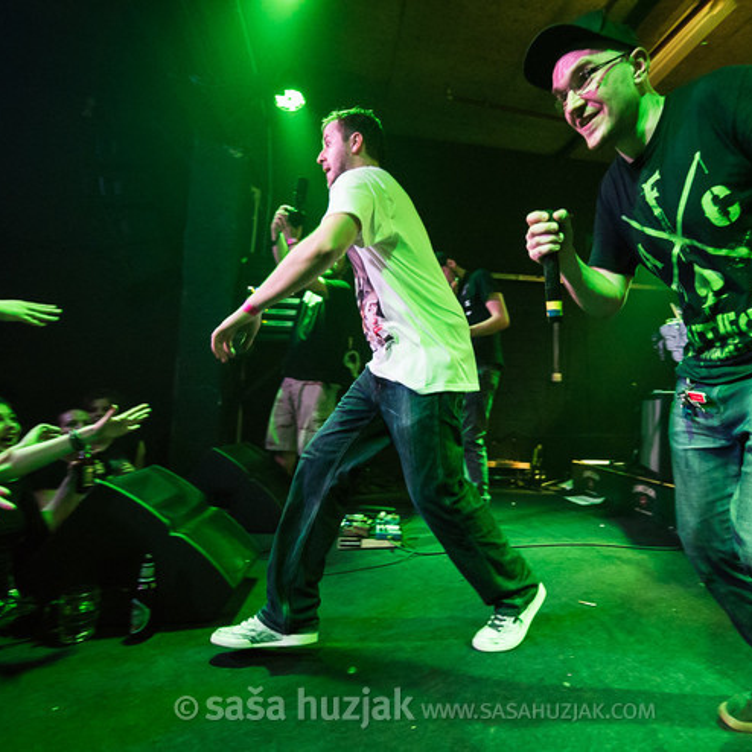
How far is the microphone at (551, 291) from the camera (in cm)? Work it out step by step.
Edges: (550, 254), (555, 321)
Real size across the line of sight ~ 21.7 cm
Size in pixels = sqrt((555 - 550)**2 + (321 - 254)**2) = 67 px
Focal length ~ 460 px
Distance from the camera = focal length * real size / size in pixels = 460 * 21.7 / 67 = 149.0 cm
